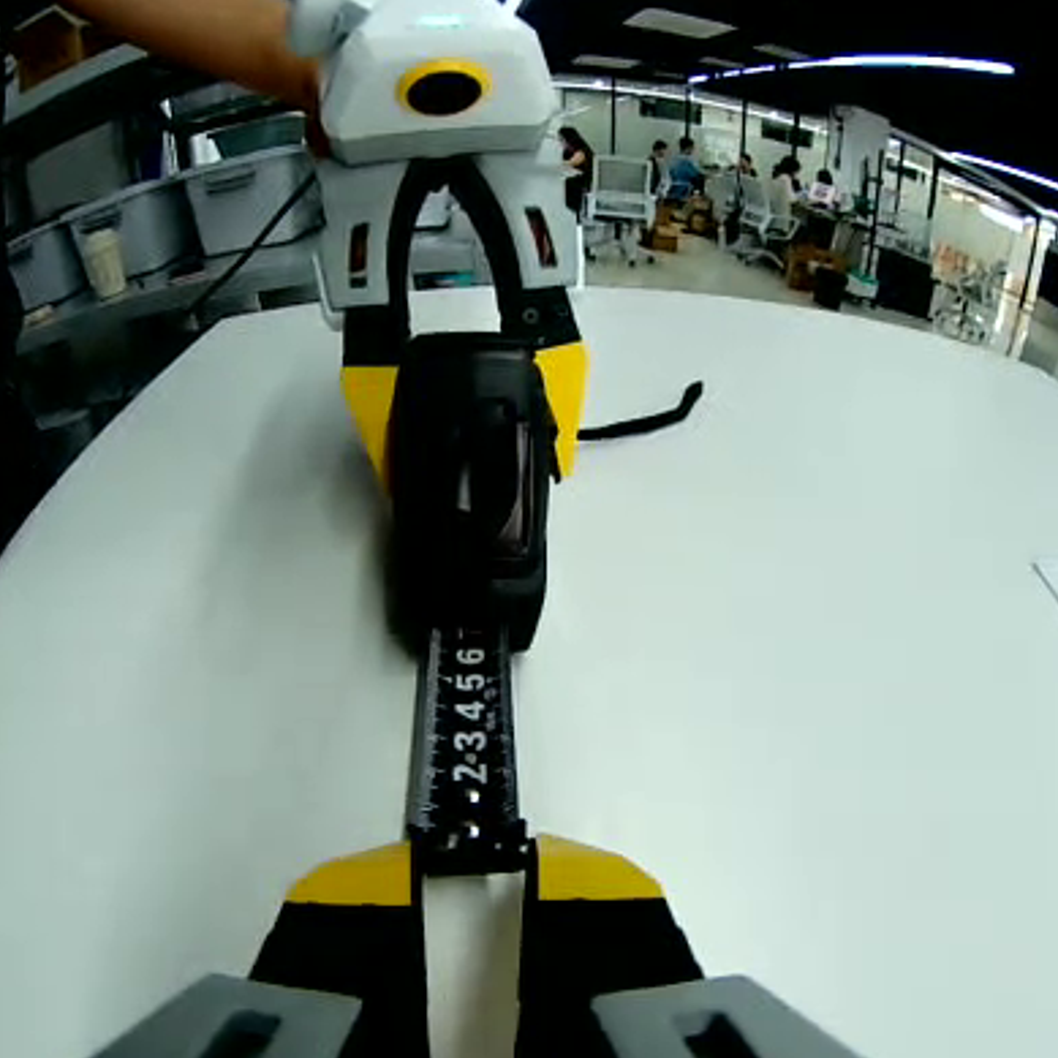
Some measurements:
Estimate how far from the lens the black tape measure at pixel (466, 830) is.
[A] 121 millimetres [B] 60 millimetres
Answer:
[A]
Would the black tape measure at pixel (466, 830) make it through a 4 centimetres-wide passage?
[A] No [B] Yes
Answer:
[B]
